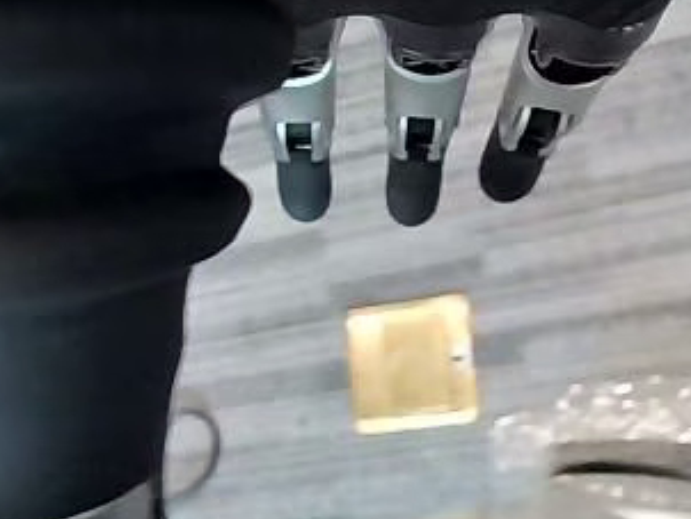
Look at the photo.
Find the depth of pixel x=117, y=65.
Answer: around 5cm
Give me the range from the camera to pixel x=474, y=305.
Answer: around 63cm
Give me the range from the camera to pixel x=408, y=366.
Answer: around 63cm
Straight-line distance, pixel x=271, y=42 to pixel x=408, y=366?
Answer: around 58cm
